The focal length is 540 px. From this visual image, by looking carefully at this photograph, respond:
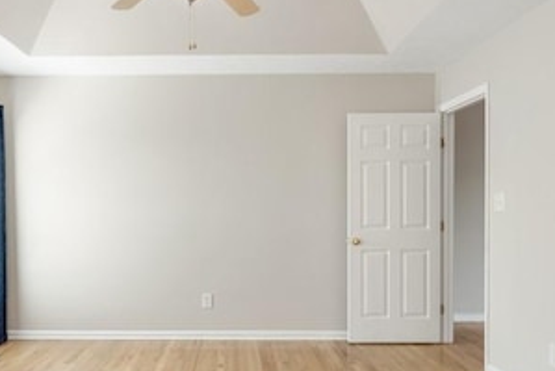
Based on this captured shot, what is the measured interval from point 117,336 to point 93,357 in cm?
58

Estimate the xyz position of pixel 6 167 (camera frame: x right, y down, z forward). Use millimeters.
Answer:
(-2630, -166, 4995)

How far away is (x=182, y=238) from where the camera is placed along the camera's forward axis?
5.13 meters

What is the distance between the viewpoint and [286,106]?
527 cm

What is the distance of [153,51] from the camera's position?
4.57 m

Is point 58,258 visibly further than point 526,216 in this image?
Yes

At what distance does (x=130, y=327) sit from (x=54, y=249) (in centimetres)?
106

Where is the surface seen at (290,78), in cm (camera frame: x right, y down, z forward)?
(10, -101, 529)

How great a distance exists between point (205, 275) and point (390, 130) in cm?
222

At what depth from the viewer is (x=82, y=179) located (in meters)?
5.06

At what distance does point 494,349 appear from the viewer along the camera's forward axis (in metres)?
4.15

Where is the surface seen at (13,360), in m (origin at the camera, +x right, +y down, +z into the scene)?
(-2.23, 1.49, 4.26)

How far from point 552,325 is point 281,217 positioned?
97.8 inches

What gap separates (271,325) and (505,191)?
2396 millimetres

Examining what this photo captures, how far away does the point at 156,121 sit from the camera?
16.9 ft

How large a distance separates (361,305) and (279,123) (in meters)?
1.89

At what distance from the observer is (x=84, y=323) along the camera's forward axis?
5004mm

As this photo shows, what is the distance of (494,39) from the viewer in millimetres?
4269

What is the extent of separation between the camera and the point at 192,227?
5.15m

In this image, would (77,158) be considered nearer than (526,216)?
No
